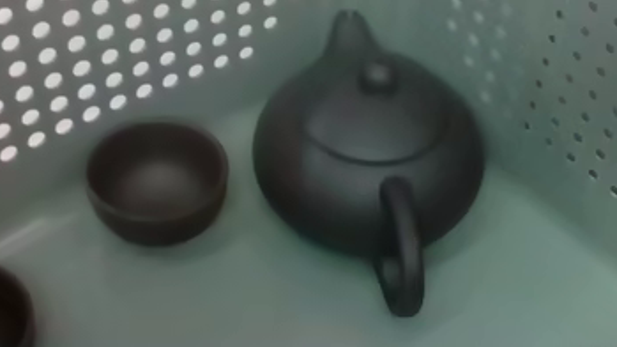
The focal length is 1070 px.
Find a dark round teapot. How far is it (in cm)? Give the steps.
Pixel: (370, 161)
Edge pixels: (283, 88), (453, 226)
Size in pixels = √((453 − 283)² + (226 − 88)²) = 219 px
Actual size ≈ 7.8 cm
Depth = focal length × actual size / size in pixels = 1070 × 7.8 / 219 = 38.1 cm
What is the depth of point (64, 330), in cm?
34.8
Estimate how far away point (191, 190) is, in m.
0.370
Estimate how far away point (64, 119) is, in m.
0.352
